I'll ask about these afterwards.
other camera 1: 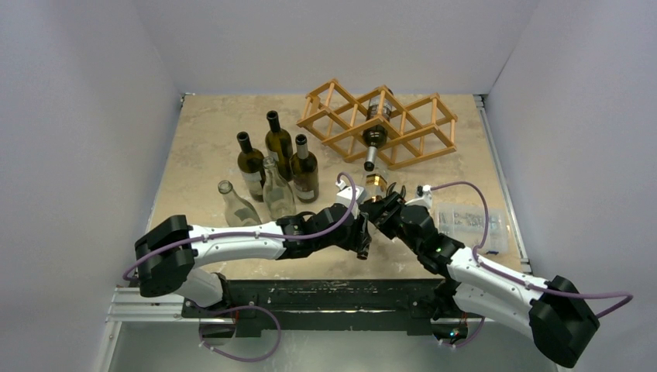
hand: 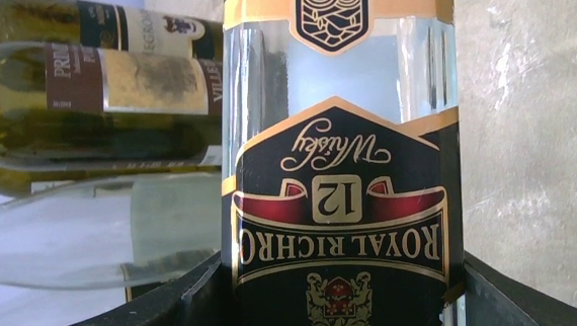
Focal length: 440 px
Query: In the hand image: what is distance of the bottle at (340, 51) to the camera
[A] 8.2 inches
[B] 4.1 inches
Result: B
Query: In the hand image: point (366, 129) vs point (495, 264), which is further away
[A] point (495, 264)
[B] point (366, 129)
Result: A
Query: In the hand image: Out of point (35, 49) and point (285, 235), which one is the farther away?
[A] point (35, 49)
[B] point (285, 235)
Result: A
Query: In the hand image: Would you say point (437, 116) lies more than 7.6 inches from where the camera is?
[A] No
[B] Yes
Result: A
